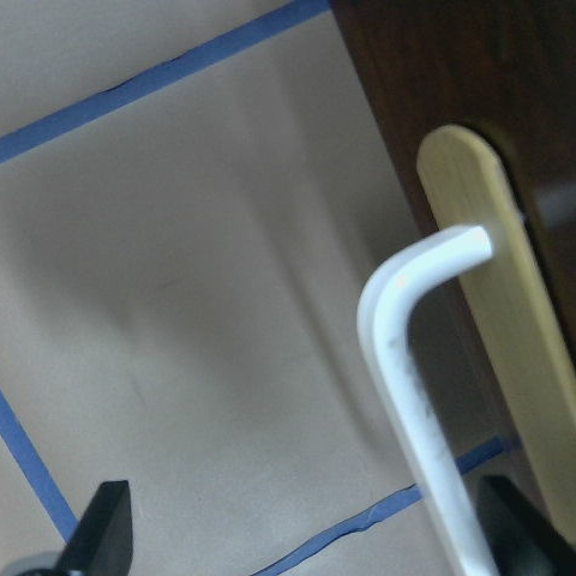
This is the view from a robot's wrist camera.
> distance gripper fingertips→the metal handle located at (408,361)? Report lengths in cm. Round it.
6 cm
